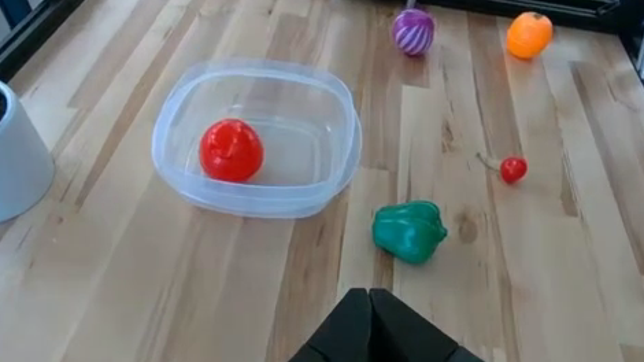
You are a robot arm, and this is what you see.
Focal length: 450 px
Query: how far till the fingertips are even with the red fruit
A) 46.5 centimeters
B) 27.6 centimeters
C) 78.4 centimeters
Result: B)
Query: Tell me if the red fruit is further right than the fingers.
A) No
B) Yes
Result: A)
